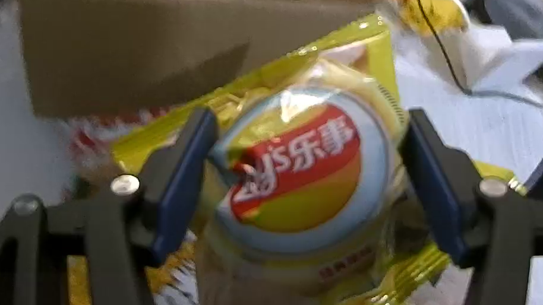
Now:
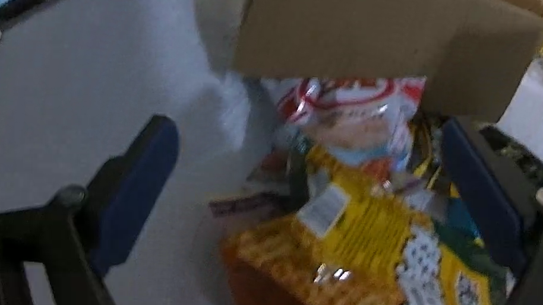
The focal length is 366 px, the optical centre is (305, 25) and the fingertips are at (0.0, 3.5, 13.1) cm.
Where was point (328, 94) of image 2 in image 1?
[110, 130]
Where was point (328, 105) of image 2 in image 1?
[108, 142]
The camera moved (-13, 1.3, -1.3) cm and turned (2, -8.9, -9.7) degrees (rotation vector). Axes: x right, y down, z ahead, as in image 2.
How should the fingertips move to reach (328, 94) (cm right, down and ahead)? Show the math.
Match in image 1: (110, 130)
Lens distortion: too large to triangulate
Estimated depth: about 23.0 cm
Right of the camera = (x - centre x) * depth / focal length = (328 - 305) * 23.0 / 366 = 1.4 cm
Down from the camera = (y - centre y) * depth / focal length = (94 - 25) * 23.0 / 366 = 4.3 cm
Offset = (right, down, depth) - fingertips = (1.4, 4.3, 23.0) - (0.0, 3.5, 13.1) = (1.4, 0.8, 9.9) cm
Would the fingertips close on that exact spot? no
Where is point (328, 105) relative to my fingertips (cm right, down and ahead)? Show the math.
Match in image 1: (108, 142)
Lens distortion: too large to triangulate
Estimated depth: about 22.3 cm
Right of the camera: about 1.5 cm
Down from the camera: about 5.0 cm
Offset = (right, down, depth) - fingertips = (1.5, 5.0, 22.3) - (0.0, 3.5, 13.1) = (1.5, 1.5, 9.2) cm
Would the fingertips close on that exact spot? no
